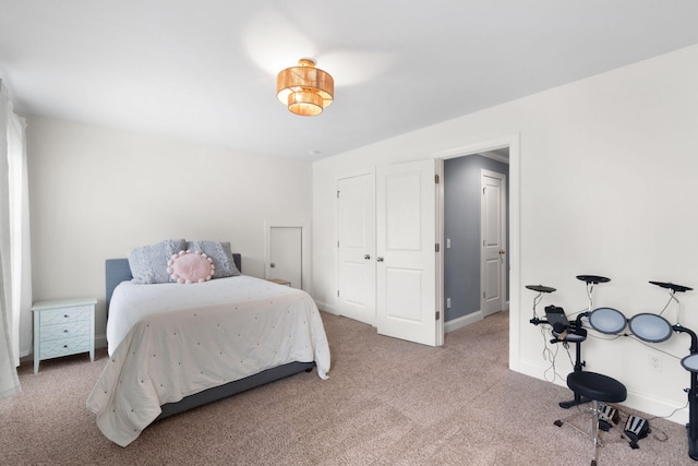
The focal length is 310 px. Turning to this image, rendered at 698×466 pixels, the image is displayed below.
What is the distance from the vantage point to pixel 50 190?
3182 millimetres

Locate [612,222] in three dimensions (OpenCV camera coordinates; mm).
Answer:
(1917, -79, 2291)

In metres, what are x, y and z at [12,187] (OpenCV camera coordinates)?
(-2.81, -0.38, 2.63)

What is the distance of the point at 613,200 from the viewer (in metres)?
2.29

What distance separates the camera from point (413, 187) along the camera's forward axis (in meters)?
3.57

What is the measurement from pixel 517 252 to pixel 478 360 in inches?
44.3

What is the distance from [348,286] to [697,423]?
11.3ft

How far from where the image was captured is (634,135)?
2203 millimetres

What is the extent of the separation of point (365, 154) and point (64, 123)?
333 centimetres

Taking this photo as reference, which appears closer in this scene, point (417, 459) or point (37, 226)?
point (417, 459)

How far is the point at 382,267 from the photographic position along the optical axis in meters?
3.87

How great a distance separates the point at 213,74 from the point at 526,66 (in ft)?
7.43

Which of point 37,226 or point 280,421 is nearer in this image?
point 280,421

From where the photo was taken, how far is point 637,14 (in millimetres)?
1704

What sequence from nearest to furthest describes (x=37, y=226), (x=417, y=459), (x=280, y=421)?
(x=417, y=459), (x=280, y=421), (x=37, y=226)

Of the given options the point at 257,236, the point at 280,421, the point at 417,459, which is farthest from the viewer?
the point at 257,236

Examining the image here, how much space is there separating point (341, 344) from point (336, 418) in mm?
1375

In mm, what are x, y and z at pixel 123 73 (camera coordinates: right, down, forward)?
(-1651, -1168, 2309)

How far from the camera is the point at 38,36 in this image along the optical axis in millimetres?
1868

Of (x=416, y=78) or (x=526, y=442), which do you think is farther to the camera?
(x=416, y=78)

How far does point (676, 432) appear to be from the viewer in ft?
6.36

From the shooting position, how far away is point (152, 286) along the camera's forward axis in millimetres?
3045

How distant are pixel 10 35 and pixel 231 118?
158cm
